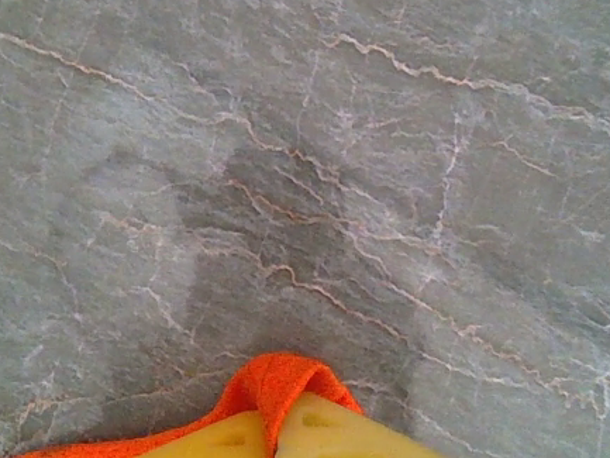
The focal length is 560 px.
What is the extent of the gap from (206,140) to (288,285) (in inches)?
1.13

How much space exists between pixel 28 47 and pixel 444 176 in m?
0.075

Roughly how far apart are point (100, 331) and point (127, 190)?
2.5 centimetres

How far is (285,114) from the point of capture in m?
0.095

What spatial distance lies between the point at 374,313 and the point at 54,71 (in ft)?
0.227

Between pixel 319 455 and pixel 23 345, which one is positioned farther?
pixel 23 345

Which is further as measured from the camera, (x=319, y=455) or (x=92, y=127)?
(x=92, y=127)

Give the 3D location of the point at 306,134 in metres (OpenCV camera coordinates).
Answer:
(0.000, -0.016, 0.096)

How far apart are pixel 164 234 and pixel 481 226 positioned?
55 millimetres

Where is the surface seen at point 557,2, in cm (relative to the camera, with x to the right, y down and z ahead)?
(4.4, -4.0, 9.9)

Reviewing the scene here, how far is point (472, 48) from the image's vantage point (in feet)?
0.320

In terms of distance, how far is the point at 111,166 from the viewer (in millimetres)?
93

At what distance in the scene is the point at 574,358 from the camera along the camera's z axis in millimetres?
101

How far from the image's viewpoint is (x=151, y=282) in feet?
0.309

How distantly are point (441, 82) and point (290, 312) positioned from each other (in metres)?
0.048

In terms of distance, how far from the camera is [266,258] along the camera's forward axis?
0.314ft

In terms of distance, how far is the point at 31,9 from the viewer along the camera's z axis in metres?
0.091

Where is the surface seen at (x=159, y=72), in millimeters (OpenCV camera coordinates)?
(-25, -27, 93)

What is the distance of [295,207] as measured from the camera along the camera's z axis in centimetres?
9.6

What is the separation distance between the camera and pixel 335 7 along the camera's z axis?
9.5cm
